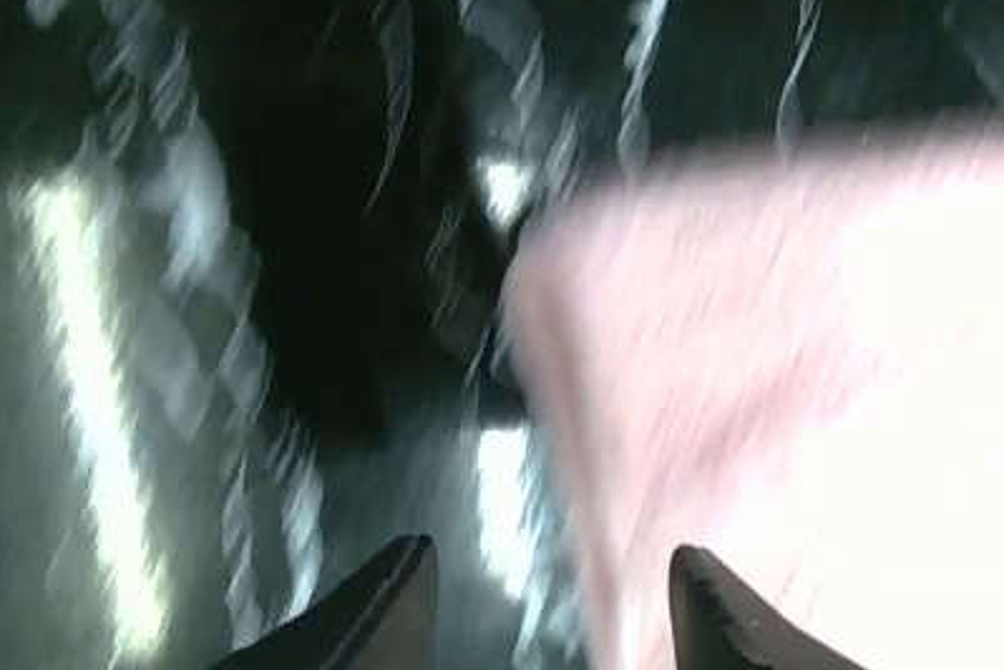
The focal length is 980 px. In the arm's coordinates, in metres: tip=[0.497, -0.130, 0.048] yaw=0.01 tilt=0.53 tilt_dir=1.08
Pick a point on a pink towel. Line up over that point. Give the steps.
Pink towel: at (1000, 401)
Spot straight below the gripper: (508, 482)
Error right in the picture ≈ 0.095 m
Error up in the picture ≈ 0.010 m
Picture right, in the arm's axes = (cos(yaw), sin(yaw)) = (cos(0.01), sin(0.01)) = (1.000, 0.010)
Picture up, in the arm's axes = (-sin(yaw), cos(yaw)) = (-0.010, 1.000)
Move = error right * picture right + error up * picture up = 0.095 * (1.000, 0.010) + 0.010 * (-0.010, 1.000) = (0.095, 0.011) m
New position = tip + move = (0.497, -0.130) + (0.095, 0.011) = (0.592, -0.119) m
Length of the move = sqrt(0.095^2 + 0.011^2) = 0.096 m
Lined up before moving (within 0.02 m)? 0.096 >= 0.02, so no
